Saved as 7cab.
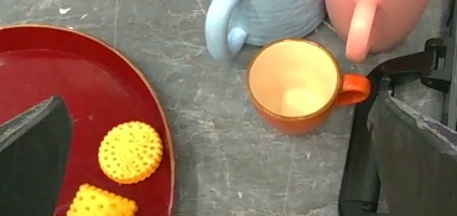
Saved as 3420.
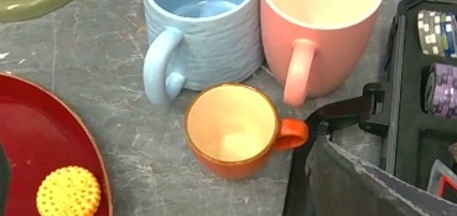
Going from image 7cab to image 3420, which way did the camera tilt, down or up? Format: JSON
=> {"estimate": "up"}
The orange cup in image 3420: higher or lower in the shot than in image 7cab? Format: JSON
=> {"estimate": "lower"}
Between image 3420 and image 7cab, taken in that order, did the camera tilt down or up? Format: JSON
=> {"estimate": "down"}
